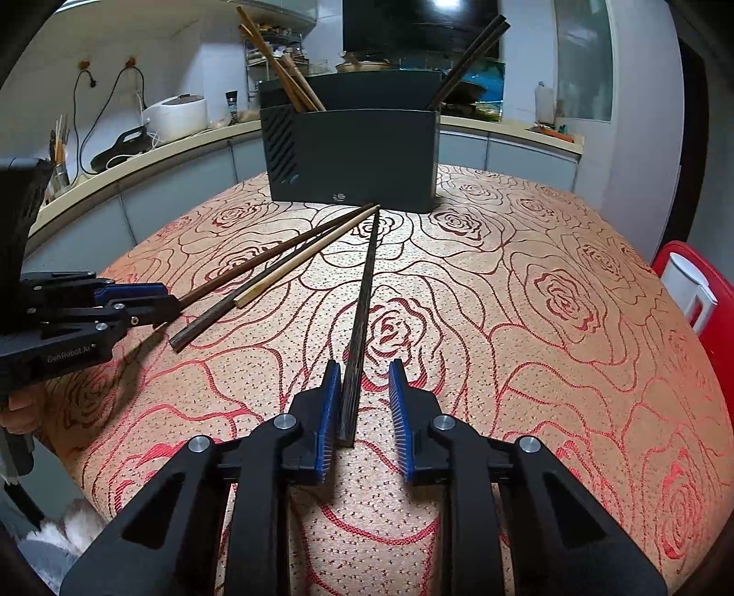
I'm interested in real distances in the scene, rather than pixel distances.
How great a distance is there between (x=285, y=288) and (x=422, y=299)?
0.093 metres

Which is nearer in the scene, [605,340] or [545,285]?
[605,340]

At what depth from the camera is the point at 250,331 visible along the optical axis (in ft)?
0.520

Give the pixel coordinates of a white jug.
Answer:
(688, 284)

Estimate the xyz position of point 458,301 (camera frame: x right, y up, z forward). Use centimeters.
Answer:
(6.1, 0.0, 17.7)

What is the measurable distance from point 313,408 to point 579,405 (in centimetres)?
13.2

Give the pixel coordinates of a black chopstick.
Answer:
[363, 303]

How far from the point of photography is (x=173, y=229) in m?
0.305

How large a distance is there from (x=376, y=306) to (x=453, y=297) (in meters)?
0.052

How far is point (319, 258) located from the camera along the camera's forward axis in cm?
22.2

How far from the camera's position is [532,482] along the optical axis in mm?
47

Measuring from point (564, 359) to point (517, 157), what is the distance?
3.461ft

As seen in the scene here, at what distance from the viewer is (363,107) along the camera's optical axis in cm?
27.5

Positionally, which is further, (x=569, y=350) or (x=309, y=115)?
(x=309, y=115)

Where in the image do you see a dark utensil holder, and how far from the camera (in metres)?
(351, 158), 0.281 metres

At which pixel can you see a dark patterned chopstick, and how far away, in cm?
[208,318], 15.9 cm

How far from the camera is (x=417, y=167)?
26.5cm

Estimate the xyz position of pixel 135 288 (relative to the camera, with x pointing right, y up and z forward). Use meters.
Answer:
(-0.162, 0.009, 0.151)

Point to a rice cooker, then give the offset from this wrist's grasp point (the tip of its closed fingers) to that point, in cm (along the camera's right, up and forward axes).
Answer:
(177, 117), offset (-73.5, 75.6, 61.9)

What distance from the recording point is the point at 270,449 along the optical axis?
0.206ft

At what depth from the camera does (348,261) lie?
0.716 ft

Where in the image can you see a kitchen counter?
[138, 161]

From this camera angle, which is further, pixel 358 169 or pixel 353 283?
pixel 358 169
